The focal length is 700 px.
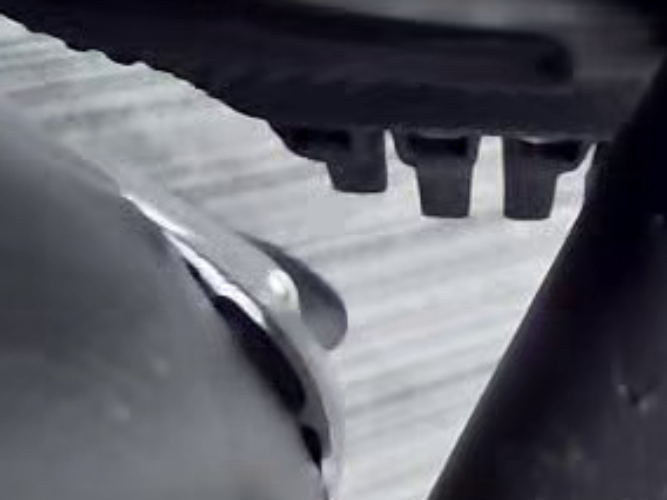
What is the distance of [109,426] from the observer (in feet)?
0.516

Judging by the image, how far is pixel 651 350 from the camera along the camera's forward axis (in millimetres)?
58

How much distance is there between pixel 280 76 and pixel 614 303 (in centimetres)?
3.9

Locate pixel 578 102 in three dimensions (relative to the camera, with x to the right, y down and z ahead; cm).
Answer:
(2.4, -1.5, 6.7)

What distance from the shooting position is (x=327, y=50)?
0.212ft

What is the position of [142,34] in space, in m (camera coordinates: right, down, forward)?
(-0.015, -0.018, 0.068)

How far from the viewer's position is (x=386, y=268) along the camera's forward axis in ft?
1.935

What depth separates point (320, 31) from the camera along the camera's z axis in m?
0.061

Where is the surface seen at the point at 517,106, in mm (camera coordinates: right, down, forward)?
(18, -15, 71)

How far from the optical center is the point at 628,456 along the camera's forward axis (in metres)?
0.059

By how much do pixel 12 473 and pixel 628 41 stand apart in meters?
0.124

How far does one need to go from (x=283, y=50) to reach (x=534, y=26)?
0.88 inches

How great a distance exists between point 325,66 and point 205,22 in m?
0.010

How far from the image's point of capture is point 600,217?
6.4 centimetres

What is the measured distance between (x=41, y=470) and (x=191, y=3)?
10.6cm

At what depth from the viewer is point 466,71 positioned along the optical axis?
0.211 ft

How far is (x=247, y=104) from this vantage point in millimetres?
81
